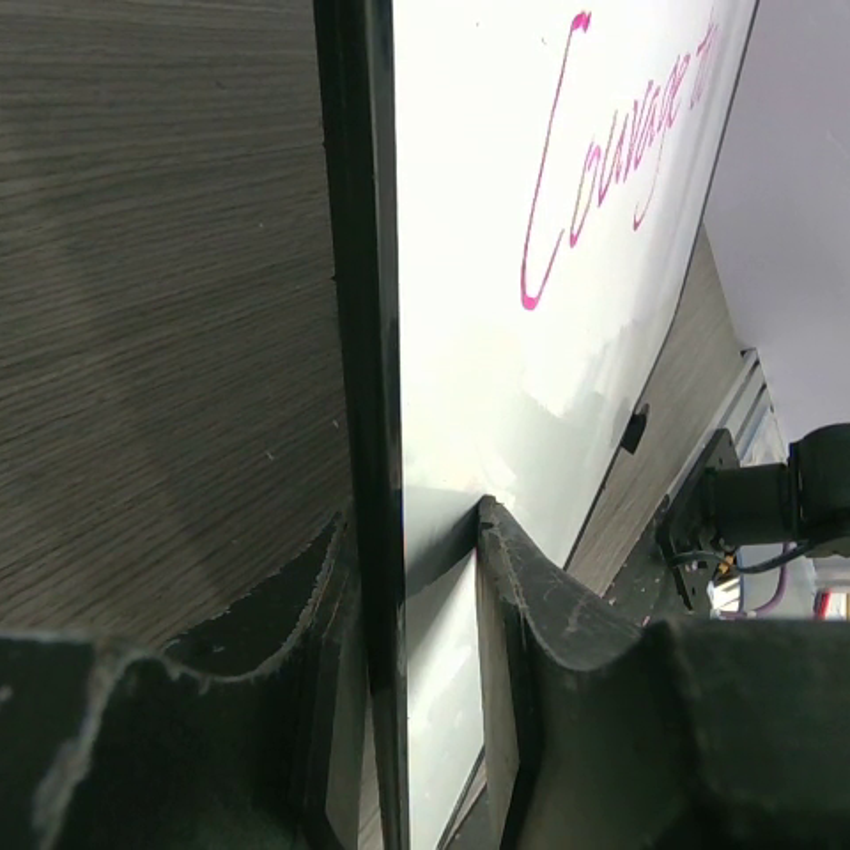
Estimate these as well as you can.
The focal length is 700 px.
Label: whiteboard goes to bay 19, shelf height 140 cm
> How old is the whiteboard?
The photo doesn't show how old the whiteboard is.
> From the wrist camera view, how far is the writing @ (604, 160) from the fingertips in cm?
9.3 centimeters
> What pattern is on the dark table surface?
woodgrain
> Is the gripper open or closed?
partly open
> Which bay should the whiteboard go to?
bay 19
